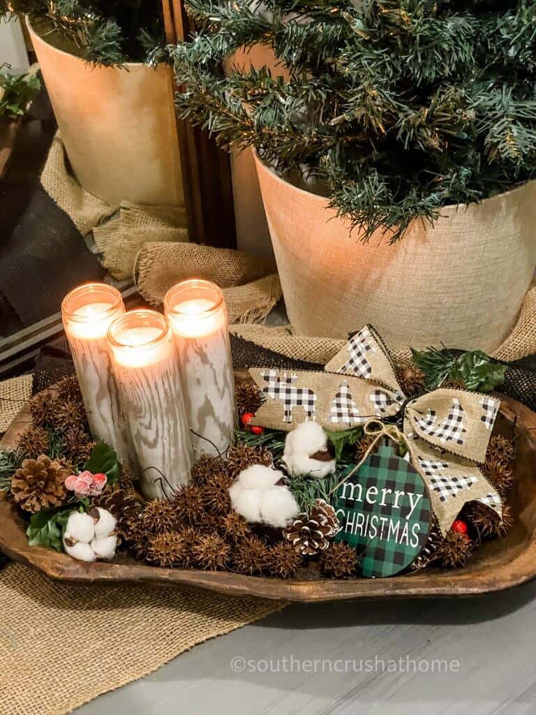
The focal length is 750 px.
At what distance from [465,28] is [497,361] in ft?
1.02

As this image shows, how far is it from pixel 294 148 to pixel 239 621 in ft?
1.44

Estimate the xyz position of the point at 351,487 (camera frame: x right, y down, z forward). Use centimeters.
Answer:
(7, 11, 64)

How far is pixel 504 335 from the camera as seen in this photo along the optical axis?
86cm

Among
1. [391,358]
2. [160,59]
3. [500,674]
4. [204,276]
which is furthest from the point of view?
[204,276]

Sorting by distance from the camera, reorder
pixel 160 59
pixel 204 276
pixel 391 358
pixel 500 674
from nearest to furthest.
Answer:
pixel 500 674 < pixel 391 358 < pixel 160 59 < pixel 204 276

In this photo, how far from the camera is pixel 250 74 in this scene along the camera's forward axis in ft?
2.32

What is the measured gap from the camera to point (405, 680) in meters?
0.61

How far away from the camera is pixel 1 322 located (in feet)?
2.86

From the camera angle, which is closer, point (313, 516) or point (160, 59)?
point (313, 516)

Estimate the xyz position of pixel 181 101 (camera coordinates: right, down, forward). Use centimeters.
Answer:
(-9, -26, 75)

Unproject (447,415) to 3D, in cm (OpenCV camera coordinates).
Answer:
(16, 5, 67)

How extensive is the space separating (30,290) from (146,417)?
0.34m

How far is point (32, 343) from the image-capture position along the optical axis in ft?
2.95

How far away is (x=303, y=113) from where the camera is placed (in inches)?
29.1

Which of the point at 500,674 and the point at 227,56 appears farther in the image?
the point at 227,56

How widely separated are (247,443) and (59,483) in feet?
0.58

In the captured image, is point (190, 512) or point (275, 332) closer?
point (190, 512)

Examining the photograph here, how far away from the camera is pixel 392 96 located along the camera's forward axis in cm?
63

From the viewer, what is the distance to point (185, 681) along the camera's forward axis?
2.00 feet

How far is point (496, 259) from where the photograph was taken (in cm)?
75

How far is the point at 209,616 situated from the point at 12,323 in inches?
17.0

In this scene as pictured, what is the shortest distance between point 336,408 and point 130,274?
1.31ft
